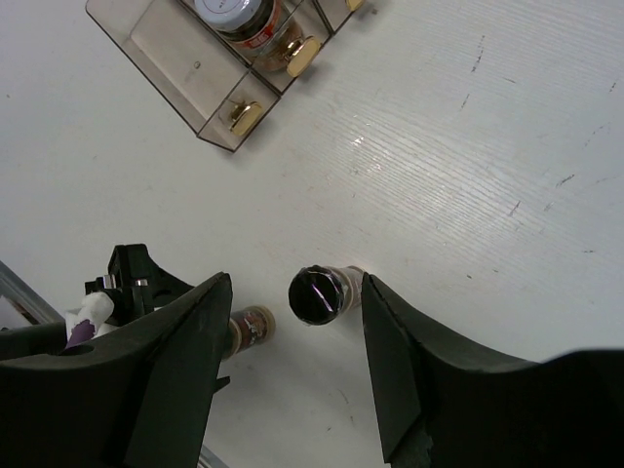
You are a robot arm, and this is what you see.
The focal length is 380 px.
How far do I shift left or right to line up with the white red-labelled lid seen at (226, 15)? left: 6.5 centimetres
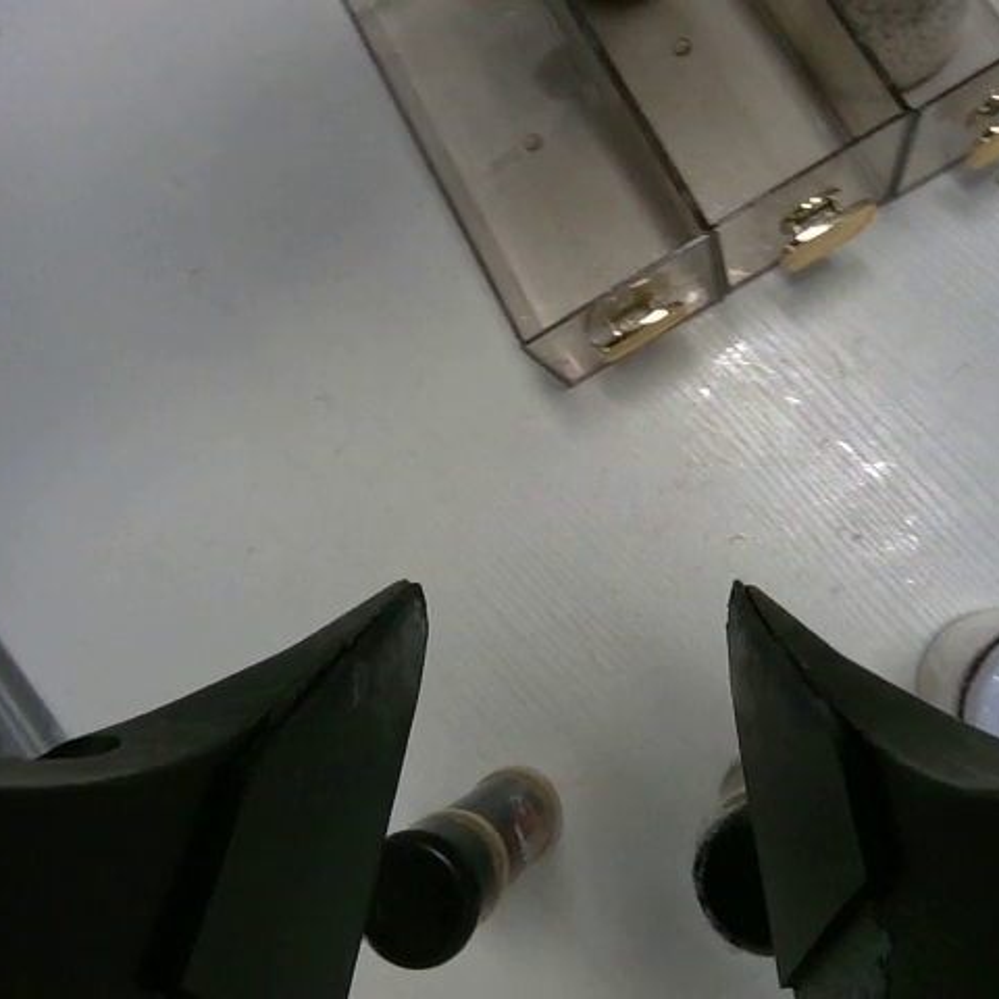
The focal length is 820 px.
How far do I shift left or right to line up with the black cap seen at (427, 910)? left: 4.9 centimetres
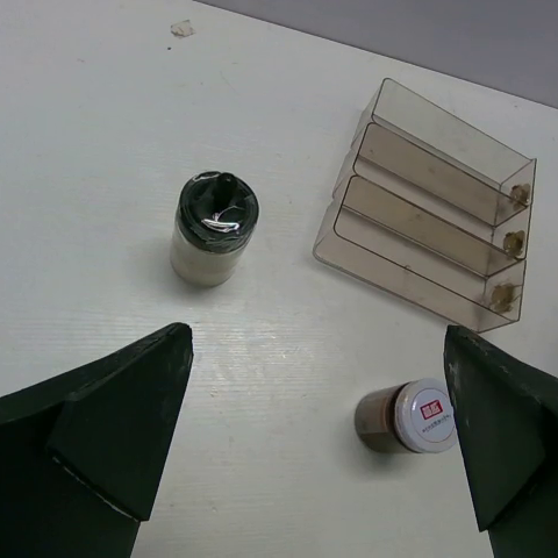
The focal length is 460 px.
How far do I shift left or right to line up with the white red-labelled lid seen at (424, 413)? right: 8.1 centimetres
